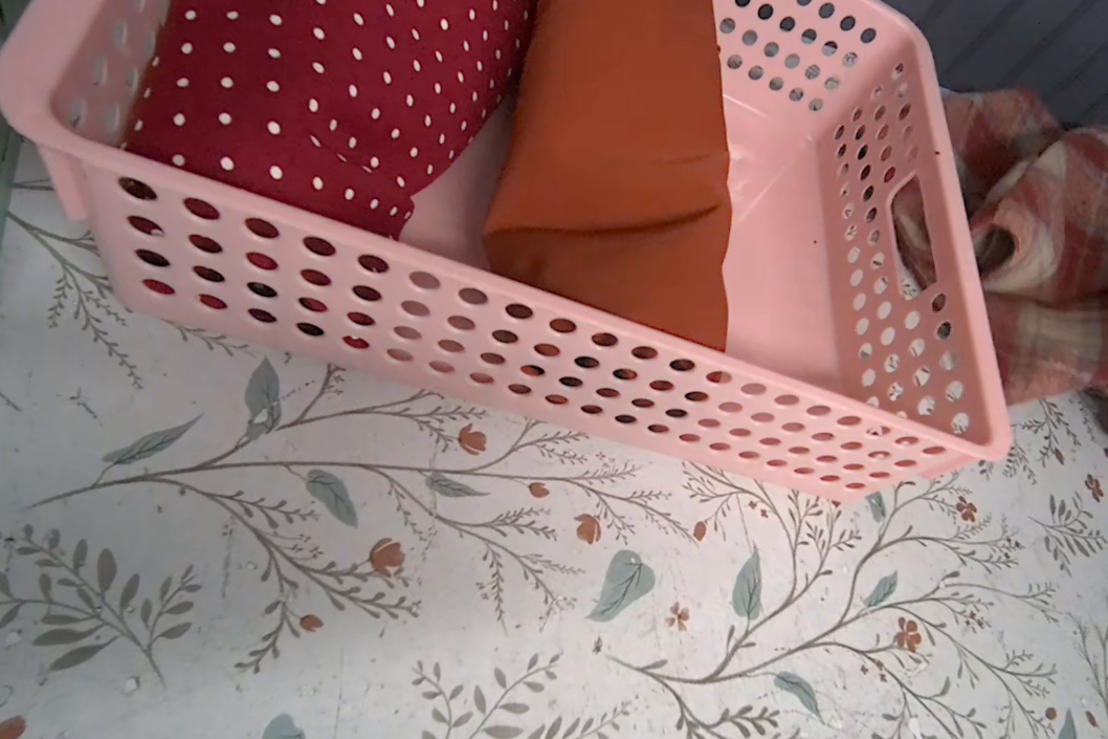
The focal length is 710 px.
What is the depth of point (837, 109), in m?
0.43
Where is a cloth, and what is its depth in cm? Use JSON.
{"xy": [606, 224], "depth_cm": 27.3}
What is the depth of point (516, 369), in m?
0.25
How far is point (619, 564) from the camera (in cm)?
28.0
